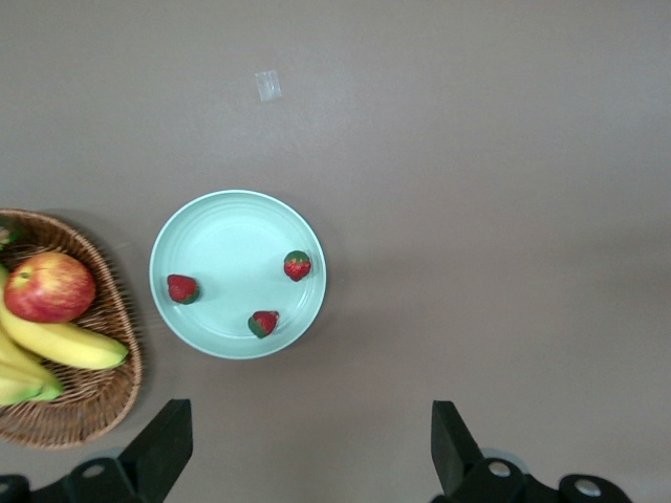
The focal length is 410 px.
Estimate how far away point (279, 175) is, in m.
0.472
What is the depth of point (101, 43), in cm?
43.2
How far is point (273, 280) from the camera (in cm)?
48.9
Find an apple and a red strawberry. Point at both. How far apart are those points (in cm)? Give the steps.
Apple: at (49, 288), depth ≈ 40.3 cm
Red strawberry: at (297, 262), depth ≈ 45.8 cm
Difference across the image ≈ 24.4 cm
Depth difference = 45.8 − 40.3 = 5.5 cm
Total distance = √(difference across the image² + depth difference²) = √(24.4² + 5.5²) = 25.0 cm
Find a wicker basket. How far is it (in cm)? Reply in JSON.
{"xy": [96, 398], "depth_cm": 48.6}
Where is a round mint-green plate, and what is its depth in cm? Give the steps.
Location: (229, 240)
Edge pixels: (150, 274), (325, 274)
Size in the image = 325 − 150 = 175 px
Real size ≈ 19.9 cm
Depth = focal length × real size ÷ size in the image = 410 × 19.9 ÷ 175 = 46.6 cm
